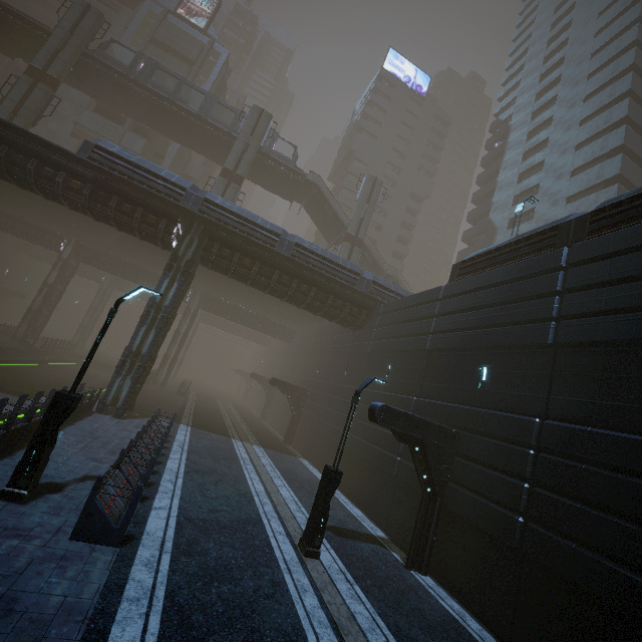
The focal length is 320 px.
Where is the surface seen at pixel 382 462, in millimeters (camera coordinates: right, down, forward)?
(2970, 6833, 15453)

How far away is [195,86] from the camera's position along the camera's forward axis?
33.2 meters

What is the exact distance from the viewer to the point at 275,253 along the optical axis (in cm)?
2028

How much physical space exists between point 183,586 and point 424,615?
6348 mm

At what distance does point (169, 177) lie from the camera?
18797 mm

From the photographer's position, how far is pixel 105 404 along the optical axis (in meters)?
17.0

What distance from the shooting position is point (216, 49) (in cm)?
4753

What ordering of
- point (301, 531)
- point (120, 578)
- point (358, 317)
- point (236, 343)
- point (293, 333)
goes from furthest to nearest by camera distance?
1. point (236, 343)
2. point (293, 333)
3. point (358, 317)
4. point (301, 531)
5. point (120, 578)

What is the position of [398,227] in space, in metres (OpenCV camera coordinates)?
(13.47, -16.25, 55.62)

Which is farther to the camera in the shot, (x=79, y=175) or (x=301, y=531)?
(x=79, y=175)

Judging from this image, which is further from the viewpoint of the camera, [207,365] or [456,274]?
[207,365]

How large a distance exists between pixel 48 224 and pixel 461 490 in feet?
137

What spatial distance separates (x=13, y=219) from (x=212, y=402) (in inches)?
1094

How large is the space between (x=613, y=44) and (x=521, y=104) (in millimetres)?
10286

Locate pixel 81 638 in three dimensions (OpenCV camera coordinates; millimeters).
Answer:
(-3505, 4652, 4703)

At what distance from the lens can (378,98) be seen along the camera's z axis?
57312mm

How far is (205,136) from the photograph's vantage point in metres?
34.0

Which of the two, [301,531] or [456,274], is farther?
[456,274]

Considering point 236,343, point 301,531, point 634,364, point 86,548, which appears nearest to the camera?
point 86,548

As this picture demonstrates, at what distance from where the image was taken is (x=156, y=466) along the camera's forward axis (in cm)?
1233

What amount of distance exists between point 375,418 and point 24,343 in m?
36.8

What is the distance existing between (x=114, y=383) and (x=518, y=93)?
56.2 m

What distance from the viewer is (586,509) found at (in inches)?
306
